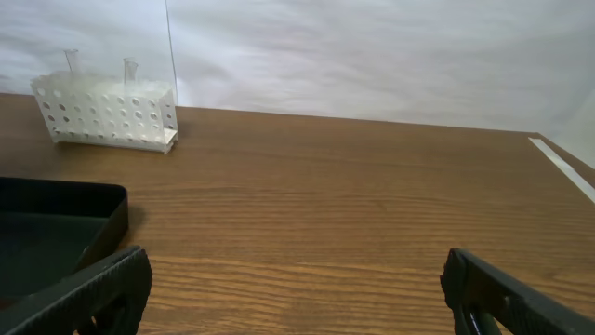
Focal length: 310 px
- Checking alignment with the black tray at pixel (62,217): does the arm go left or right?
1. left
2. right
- 1
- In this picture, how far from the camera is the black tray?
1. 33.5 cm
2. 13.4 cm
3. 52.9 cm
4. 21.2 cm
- 1
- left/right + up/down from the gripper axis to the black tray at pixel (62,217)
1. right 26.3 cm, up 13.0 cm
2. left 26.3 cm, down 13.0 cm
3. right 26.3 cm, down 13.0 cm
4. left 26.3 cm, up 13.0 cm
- 2
